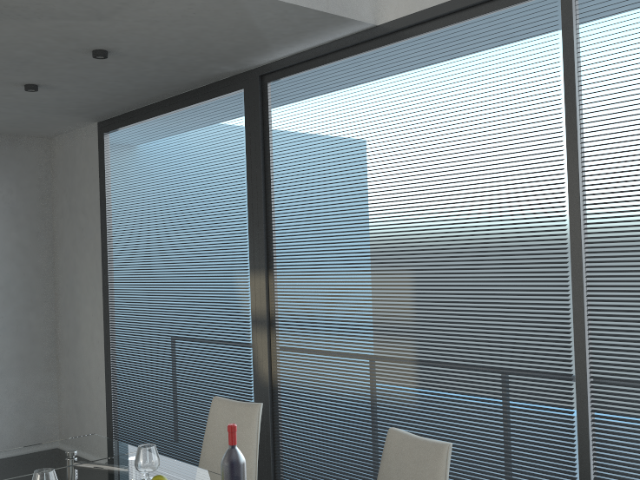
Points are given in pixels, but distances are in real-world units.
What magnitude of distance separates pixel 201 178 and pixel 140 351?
1.46 m

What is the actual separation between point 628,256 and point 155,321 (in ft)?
11.3

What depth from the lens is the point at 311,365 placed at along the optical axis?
13.7 ft

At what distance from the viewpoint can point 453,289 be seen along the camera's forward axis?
11.4 feet

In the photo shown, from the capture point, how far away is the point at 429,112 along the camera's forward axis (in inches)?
142

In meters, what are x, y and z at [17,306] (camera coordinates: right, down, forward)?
(-2.55, 0.56, 6.41)

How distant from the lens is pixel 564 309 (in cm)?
307

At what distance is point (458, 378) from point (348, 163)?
1.24m

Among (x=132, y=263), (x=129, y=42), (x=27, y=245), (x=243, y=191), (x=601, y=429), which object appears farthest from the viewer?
(x=27, y=245)

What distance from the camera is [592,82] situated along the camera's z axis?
2982 mm

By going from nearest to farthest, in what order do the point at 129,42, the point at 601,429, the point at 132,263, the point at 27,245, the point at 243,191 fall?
the point at 601,429
the point at 129,42
the point at 243,191
the point at 132,263
the point at 27,245

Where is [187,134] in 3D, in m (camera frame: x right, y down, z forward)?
(-0.87, -0.70, 5.05)

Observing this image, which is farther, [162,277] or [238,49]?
[162,277]

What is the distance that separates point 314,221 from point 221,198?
87 cm

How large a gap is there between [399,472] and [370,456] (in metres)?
1.35

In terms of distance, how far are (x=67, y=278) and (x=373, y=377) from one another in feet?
11.7

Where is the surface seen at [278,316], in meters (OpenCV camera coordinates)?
(-0.24, 0.44, 4.42)

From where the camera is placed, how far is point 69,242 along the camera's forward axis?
6.41m

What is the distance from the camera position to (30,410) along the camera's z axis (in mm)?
6442

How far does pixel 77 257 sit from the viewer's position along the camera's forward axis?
6.29 m

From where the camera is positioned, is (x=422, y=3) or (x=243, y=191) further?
(x=243, y=191)

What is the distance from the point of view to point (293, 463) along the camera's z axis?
4296 mm

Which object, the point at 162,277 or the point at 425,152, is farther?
the point at 162,277
